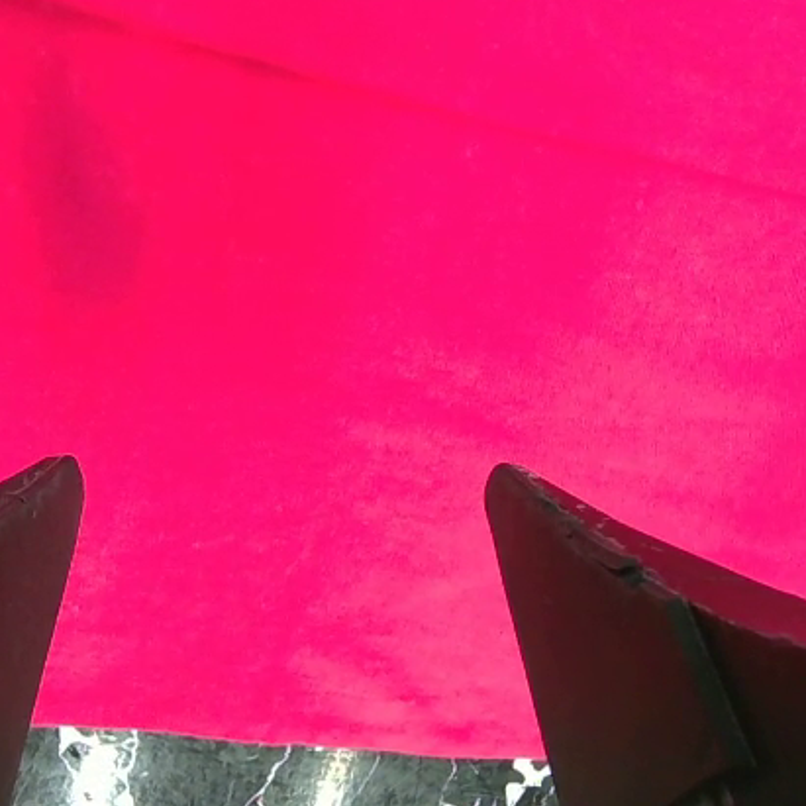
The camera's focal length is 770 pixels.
Ignoring sideways offset, the red cloth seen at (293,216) is ahead of the fingertips along the gripper's axis by 83 millimetres.
